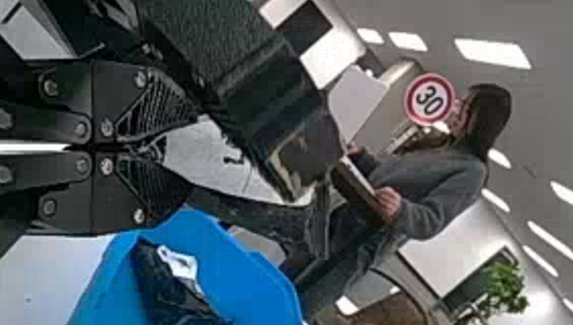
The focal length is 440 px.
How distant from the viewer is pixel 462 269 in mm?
7494

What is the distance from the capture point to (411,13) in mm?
5092

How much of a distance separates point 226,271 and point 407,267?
765.9 cm

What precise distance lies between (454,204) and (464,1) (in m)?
3.064

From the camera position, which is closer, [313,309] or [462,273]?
[313,309]

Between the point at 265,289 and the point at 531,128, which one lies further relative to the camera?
the point at 531,128

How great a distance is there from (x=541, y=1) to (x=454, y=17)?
1362 millimetres

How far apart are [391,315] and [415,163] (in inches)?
30.86

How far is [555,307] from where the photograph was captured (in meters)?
6.937

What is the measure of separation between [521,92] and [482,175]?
3240mm

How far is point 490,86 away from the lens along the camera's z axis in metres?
1.628

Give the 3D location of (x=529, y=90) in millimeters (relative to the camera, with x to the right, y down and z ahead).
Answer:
(2388, -707, 4087)

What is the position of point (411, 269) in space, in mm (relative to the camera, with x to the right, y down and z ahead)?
(2203, 1875, 7637)

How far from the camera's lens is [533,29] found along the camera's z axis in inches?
131.86

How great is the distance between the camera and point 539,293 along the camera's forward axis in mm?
7023

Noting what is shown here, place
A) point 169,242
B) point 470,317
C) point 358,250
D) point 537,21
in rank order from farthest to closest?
point 470,317 > point 537,21 > point 358,250 > point 169,242

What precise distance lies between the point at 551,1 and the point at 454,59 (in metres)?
2.183

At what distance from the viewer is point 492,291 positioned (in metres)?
7.057

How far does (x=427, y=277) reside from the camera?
7.537 meters

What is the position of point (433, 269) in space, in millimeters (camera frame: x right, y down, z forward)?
(2575, 1864, 7540)

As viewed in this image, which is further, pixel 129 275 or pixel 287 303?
pixel 287 303

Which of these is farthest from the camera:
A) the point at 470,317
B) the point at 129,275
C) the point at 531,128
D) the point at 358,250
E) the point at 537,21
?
the point at 470,317

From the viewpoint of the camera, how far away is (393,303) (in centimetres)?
209.1
